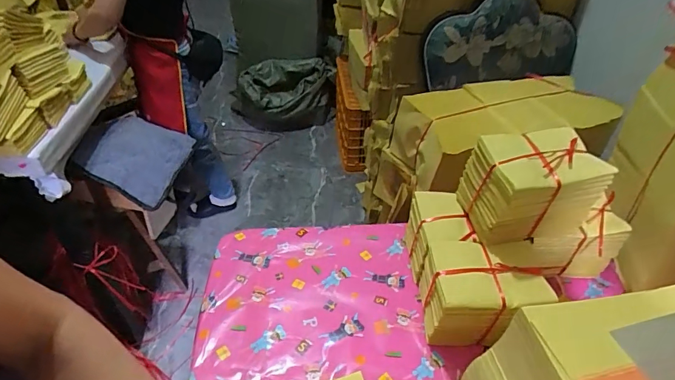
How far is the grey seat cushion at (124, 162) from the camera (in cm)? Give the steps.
Edge pixels: (89, 127), (176, 177)
Physical size ≈ 31.2 cm
Size in the image = sqrt((176 - 89)^2 + (177 - 127)^2) = 100 px
Focal length ≈ 410 px
Depth = focal length * physical size / size in the image = 410 * 31.2 / 100 = 127.9 cm
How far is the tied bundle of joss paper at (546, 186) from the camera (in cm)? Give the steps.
Edge pixels: (458, 183), (611, 182)
Physical size ≈ 24.2 cm
Size in the image = sqrt((611 - 458)^2 + (183 - 182)^2) = 153 px
Depth = focal length * physical size / size in the image = 410 * 24.2 / 153 = 64.8 cm
